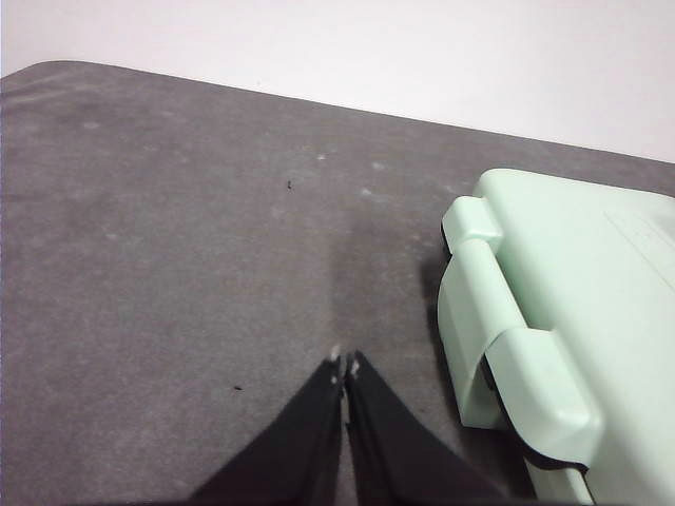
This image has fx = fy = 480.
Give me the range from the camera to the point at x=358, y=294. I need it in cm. Looks like 33.5 centimeters.
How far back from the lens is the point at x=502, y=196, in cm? 30.2 centimeters, roughly.
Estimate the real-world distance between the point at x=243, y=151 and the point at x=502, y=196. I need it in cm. 29.3 centimeters or so.
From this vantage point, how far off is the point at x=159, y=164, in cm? Looks like 44.1 centimeters.
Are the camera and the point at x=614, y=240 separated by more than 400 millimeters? No.
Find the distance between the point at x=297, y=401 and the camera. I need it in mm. 93 millimeters, roughly.
